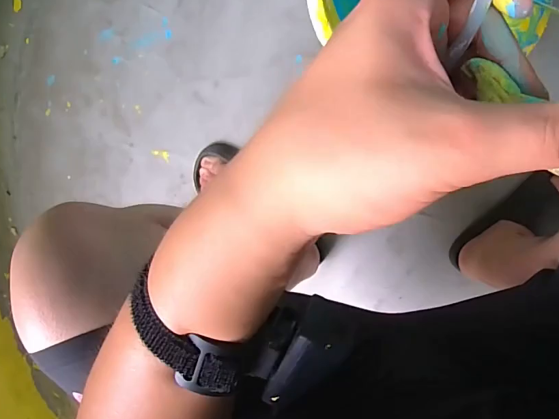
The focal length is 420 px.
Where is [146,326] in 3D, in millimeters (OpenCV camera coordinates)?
(-64, 53, 181)

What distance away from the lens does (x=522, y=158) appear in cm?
10.3

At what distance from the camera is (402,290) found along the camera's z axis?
77.3cm

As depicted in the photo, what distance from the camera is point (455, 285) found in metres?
0.735

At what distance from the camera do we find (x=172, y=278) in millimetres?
166

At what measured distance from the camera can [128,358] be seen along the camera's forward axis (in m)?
0.191

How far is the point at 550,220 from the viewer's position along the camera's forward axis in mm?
567

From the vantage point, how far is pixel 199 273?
0.518ft

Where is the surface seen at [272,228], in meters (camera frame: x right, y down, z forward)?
(-0.002, 0.006, 0.141)

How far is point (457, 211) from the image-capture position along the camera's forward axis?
65.1 centimetres

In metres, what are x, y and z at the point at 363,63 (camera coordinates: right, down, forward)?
(0.025, -0.047, 0.126)

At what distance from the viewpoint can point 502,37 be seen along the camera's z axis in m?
0.146
